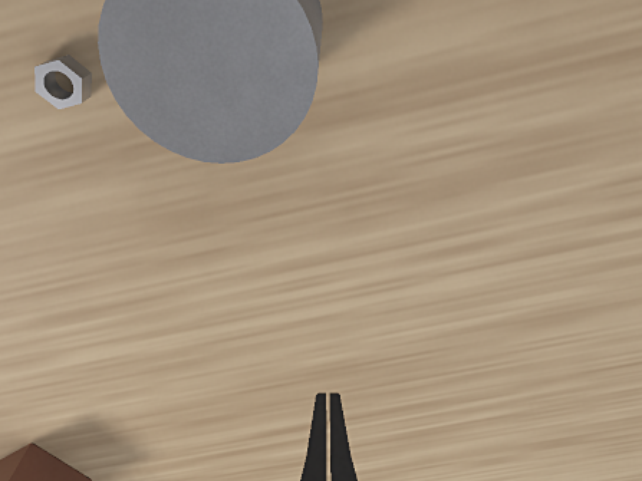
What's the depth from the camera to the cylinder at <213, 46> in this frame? 9.3 cm.
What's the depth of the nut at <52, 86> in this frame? 14.6 cm.
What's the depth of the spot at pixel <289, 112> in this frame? 9.9 cm.
